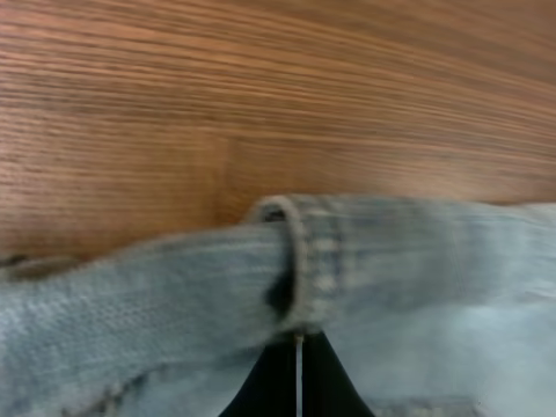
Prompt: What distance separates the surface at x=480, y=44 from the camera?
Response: About 0.175 metres

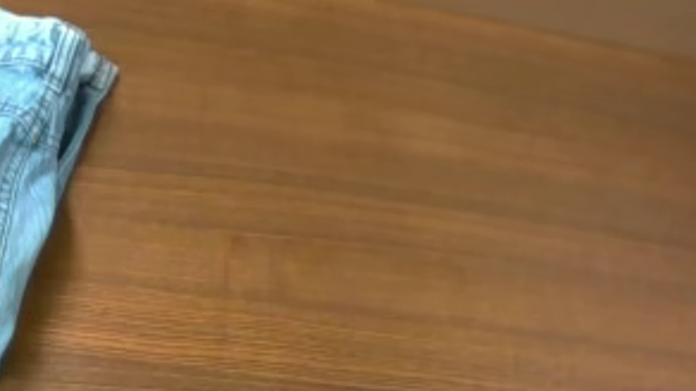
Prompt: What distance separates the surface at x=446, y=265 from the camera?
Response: About 0.557 metres

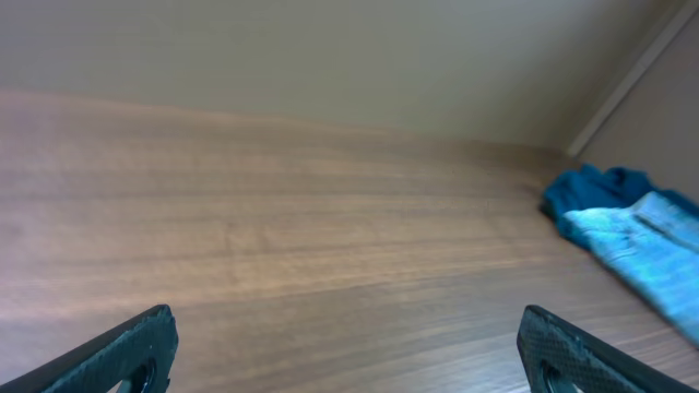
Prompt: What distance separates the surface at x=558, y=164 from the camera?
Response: About 0.859 metres

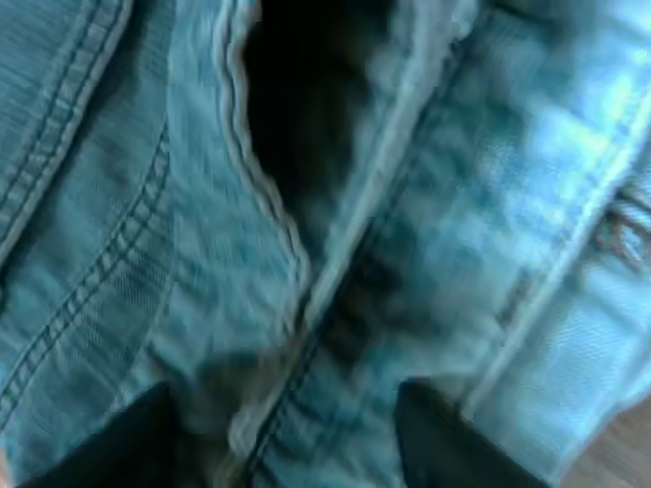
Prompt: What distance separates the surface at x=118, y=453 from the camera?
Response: About 0.061 metres

